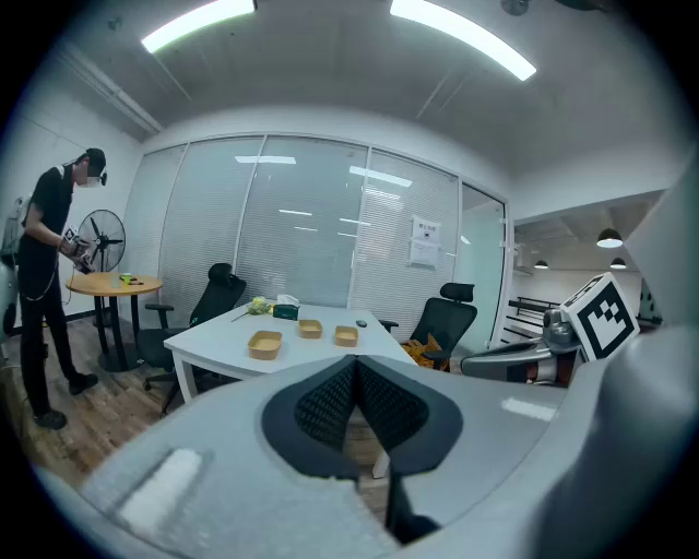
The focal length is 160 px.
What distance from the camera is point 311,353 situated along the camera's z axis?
603mm

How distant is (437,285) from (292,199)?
1.654m

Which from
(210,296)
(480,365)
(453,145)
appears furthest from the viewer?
(453,145)

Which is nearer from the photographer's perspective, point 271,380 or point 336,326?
point 271,380

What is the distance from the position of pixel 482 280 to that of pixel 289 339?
83.64 inches

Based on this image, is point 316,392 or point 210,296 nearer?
point 316,392

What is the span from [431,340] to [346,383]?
4.037ft

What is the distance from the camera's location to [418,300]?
5.129ft

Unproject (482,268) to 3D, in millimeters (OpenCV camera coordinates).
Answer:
(1574, -83, 1687)

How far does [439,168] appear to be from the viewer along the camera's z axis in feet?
4.970

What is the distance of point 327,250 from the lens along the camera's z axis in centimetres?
144.3

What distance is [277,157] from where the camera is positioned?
135.3cm

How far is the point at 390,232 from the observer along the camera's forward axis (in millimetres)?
1502

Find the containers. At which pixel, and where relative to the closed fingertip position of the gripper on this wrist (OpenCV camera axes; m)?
(264, 344), offset (-0.359, 0.229, 0.483)

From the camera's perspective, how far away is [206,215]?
4.236 feet

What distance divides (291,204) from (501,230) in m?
2.586

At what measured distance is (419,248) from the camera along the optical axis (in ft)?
5.059

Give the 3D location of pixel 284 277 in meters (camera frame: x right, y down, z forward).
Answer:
(-0.601, 0.026, 1.410)
